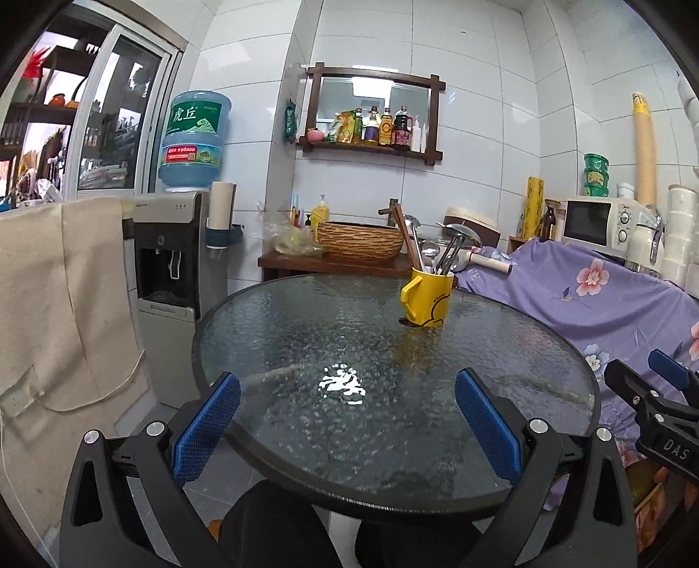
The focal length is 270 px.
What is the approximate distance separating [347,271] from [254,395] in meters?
0.771

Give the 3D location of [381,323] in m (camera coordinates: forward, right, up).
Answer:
(0.505, 0.060, -0.054)

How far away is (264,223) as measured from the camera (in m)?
0.991

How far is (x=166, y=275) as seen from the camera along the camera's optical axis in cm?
83.9

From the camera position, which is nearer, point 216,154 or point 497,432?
point 497,432

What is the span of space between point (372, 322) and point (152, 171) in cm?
109.6

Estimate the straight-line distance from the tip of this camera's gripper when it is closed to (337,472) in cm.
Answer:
12.6

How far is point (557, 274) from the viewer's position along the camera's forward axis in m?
0.879

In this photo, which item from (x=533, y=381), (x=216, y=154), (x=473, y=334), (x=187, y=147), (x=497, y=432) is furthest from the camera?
(x=216, y=154)

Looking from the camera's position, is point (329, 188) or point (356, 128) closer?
point (356, 128)

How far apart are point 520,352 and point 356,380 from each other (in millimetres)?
320

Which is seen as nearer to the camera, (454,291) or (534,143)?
(454,291)

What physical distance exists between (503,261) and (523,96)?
1.266 meters

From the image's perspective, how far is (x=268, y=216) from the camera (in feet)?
3.456

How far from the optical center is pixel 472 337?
46.9 cm

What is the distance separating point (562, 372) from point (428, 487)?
0.349m

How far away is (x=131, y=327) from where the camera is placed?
81.7cm

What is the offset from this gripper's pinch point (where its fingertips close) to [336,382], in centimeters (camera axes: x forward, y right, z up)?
(18.2, -1.6, -7.3)

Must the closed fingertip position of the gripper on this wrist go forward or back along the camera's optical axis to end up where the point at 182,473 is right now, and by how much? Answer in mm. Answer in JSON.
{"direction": "back", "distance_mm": 74}

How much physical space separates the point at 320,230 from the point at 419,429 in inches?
38.00

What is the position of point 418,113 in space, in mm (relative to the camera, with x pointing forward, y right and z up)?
(1208, 386, 1005)

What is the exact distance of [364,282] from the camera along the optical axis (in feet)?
2.575

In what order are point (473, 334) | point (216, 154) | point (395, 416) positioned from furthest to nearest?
point (216, 154)
point (473, 334)
point (395, 416)

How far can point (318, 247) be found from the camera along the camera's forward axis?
1.074 meters

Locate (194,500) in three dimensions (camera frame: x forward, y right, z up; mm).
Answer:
(597, -534, -709)

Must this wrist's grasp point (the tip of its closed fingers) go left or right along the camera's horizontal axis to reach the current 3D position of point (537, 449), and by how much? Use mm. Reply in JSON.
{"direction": "right", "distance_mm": 56}

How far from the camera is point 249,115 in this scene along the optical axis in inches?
34.87
